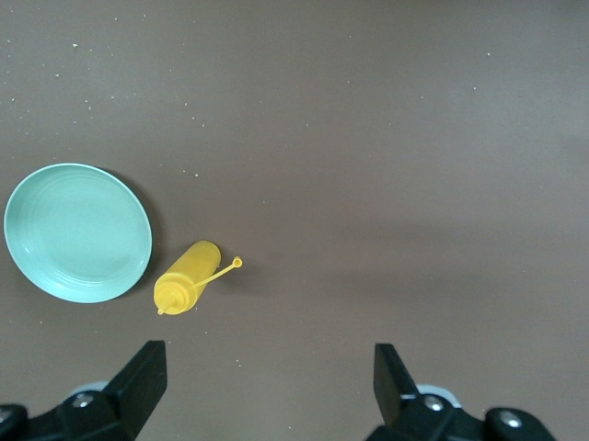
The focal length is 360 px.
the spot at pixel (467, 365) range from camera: 55.9 cm
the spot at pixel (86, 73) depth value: 46.1 cm
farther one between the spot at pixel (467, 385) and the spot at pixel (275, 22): the spot at pixel (467, 385)
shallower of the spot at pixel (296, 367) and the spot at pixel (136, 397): the spot at pixel (136, 397)
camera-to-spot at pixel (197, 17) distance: 44.8 cm
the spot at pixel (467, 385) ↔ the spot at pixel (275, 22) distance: 60.9 cm
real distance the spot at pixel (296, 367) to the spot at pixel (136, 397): 47.0 cm
